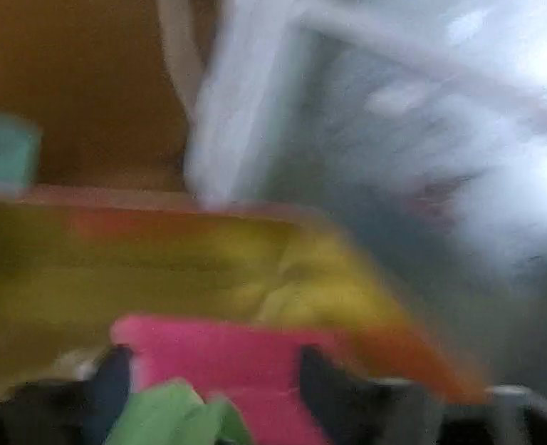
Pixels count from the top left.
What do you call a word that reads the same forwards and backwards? A word that reads the same in both directions is called a palindrome.
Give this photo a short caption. Blurry wrist-camera view of colourful items
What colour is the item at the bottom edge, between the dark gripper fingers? The item at the bottom edge between the fingers is light green.
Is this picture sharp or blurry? Blurry
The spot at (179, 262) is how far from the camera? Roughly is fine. Looks like 17 in.
